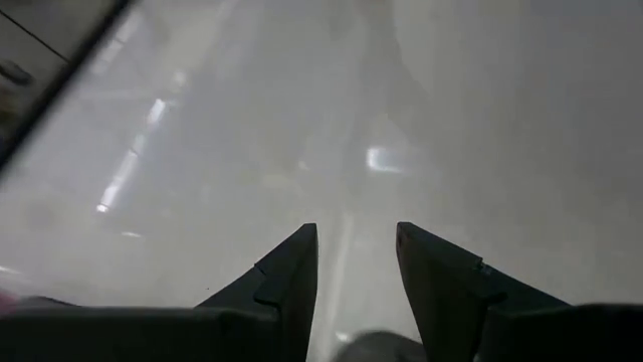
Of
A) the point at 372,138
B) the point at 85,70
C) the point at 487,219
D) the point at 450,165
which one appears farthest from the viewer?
the point at 85,70

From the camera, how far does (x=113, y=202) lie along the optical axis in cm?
34.1

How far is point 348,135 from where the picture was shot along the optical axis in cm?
31.4

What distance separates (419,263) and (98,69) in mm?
575

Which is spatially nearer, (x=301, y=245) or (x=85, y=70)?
(x=301, y=245)

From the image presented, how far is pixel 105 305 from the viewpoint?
0.28 m

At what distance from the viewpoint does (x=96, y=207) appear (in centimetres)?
34.2

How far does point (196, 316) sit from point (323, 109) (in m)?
0.32

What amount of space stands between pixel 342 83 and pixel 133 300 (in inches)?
11.28

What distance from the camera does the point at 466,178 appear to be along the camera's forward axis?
26.2cm

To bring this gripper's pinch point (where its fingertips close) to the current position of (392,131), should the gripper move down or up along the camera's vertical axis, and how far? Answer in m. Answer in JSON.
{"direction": "up", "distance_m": 0.069}

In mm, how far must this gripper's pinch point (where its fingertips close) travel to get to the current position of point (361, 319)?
140

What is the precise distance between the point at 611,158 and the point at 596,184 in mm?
27

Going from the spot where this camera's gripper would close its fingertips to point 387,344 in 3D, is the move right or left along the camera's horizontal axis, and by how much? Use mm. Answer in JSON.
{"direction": "right", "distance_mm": 32}

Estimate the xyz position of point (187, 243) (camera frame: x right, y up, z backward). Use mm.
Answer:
(-123, -54, -293)

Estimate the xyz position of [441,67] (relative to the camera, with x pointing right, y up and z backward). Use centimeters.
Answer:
(12.0, 11.9, -33.1)

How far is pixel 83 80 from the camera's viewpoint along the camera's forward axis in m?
0.48

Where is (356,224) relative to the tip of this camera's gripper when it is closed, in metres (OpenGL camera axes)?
(0.016, -0.014, -0.155)

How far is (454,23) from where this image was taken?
361mm

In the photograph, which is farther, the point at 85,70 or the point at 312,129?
the point at 85,70

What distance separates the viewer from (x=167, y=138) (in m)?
0.37

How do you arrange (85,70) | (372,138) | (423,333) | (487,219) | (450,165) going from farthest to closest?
1. (85,70)
2. (372,138)
3. (450,165)
4. (487,219)
5. (423,333)

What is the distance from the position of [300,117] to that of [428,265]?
28.1cm

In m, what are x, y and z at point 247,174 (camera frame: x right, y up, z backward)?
(-0.075, 0.010, -0.318)

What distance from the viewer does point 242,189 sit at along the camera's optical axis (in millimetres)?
310

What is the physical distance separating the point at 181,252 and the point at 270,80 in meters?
0.21
